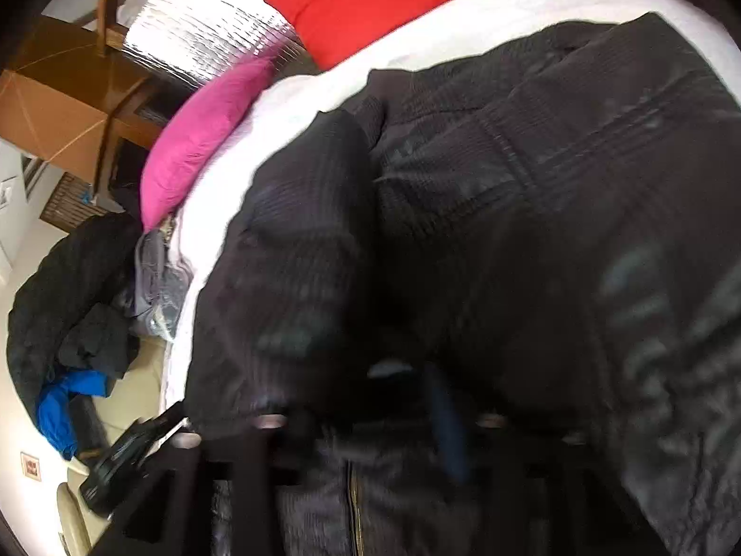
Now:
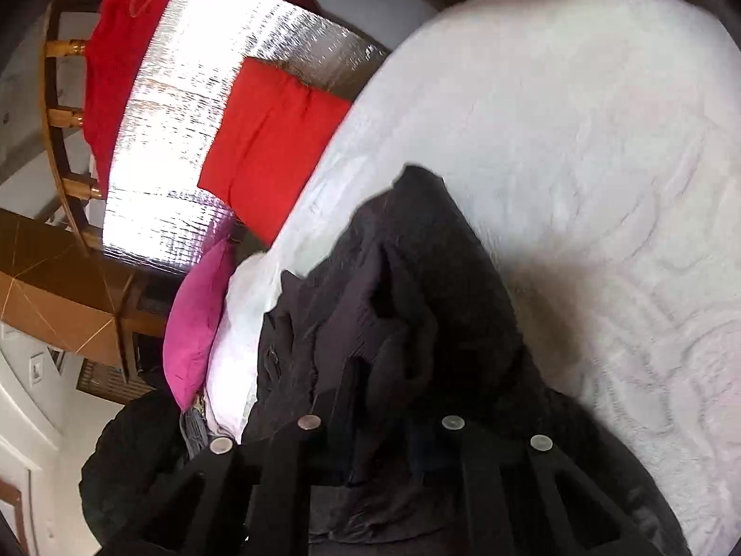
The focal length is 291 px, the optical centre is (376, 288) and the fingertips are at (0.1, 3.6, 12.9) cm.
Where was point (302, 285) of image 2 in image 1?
[418, 75]
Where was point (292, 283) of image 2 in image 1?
[394, 76]
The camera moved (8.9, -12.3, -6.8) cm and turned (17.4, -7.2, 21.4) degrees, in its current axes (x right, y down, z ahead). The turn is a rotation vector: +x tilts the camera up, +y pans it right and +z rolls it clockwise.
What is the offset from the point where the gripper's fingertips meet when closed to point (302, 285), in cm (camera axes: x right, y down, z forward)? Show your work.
Match in image 1: (418, 75)
Lens distortion: too large to triangulate
Depth: about 32.0 cm
Right of the camera: about -8.4 cm
Down from the camera: about -0.4 cm
From the fingertips = (right, down, depth) - fingertips = (-8.4, -0.4, 32.0) - (0.1, 3.6, 12.9) = (-8.5, -4.0, 19.1) cm
Between the fingers? no
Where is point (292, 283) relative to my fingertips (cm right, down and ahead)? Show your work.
Match in image 1: (394, 76)
Lens distortion: too large to triangulate
Depth: about 35.0 cm
Right of the camera: about -10.5 cm
Down from the camera: about -0.6 cm
From the fingertips = (right, down, depth) - fingertips = (-10.5, -0.6, 35.0) - (0.1, 3.6, 12.9) = (-10.6, -4.2, 22.1) cm
Between the fingers? no
